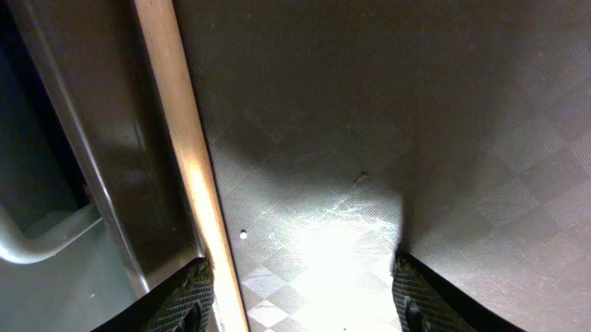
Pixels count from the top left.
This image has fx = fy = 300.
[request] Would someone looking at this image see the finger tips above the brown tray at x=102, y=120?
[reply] no
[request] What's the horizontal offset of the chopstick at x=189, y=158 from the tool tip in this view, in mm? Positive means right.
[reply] -28
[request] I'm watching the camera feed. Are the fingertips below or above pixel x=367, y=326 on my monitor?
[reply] above
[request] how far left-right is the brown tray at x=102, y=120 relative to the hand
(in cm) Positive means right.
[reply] -4.4
